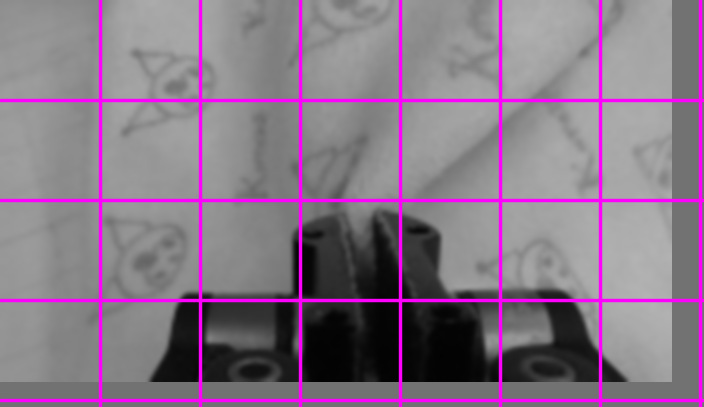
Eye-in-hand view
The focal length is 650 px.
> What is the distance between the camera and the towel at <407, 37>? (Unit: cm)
Roughly 16.7 cm.
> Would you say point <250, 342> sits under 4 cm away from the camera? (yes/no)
no
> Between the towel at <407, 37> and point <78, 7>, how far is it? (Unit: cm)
approx 15.9 cm
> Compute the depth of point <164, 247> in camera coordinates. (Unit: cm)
Somewhere near 16.3 cm.
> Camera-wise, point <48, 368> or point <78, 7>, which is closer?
Looks like point <48, 368>.
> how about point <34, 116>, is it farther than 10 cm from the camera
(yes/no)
yes
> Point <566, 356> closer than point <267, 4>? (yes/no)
yes
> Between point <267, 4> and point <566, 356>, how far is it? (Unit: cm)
Roughly 13.6 cm in a straight line.
